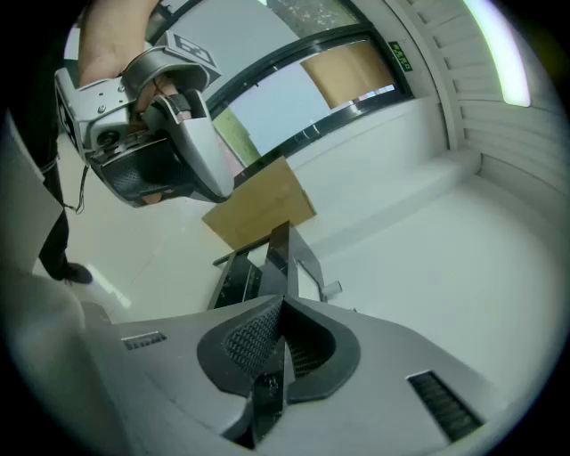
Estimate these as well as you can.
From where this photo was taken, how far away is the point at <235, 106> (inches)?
56.5 inches.

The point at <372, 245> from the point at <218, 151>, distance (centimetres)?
125.2 centimetres.

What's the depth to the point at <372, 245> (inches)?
40.6 inches.

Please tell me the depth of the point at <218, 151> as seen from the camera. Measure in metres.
0.101 metres.

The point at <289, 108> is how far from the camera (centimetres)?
140.3 centimetres.

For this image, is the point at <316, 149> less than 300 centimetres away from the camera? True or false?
True.

